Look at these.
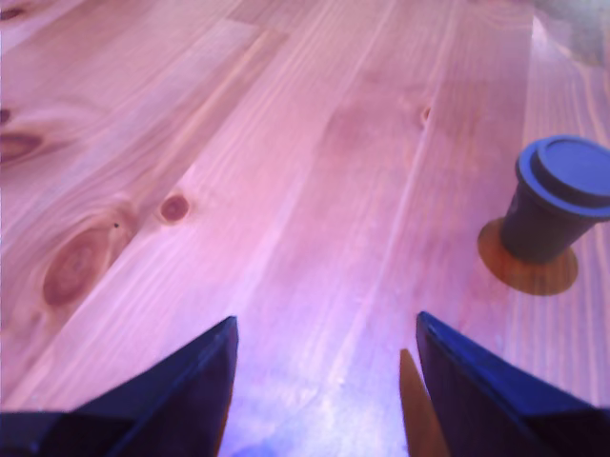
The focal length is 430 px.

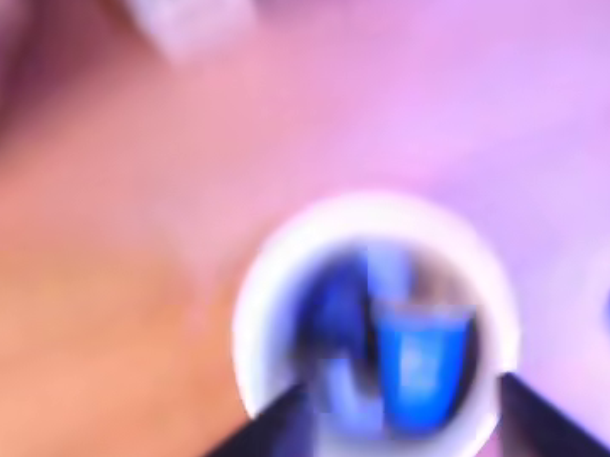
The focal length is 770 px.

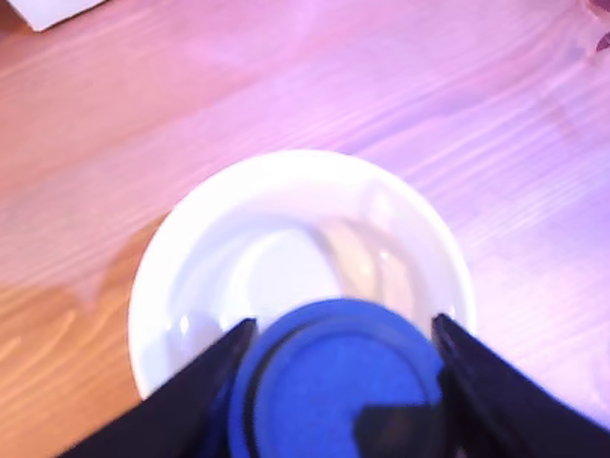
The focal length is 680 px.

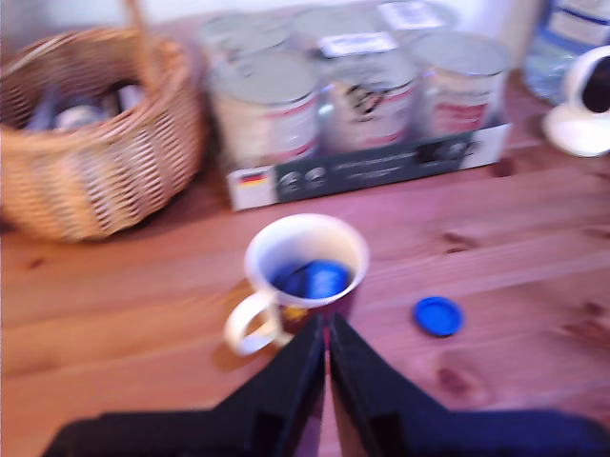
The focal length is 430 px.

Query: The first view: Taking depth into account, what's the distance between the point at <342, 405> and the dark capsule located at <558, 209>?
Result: 3.5 in.
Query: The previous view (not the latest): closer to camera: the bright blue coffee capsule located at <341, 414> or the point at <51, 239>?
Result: The bright blue coffee capsule located at <341, 414>.
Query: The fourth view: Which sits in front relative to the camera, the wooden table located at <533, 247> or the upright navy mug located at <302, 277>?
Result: The upright navy mug.
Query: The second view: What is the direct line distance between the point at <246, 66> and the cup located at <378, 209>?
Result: 4.1 in.
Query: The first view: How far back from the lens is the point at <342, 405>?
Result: 5.2 in.
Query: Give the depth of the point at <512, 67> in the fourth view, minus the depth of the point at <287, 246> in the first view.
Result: 20.2 in.
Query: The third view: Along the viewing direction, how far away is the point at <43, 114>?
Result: 9.8 in.
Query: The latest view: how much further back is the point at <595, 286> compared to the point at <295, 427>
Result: 11.8 in.
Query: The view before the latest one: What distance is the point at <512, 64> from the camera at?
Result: 10.0 in.
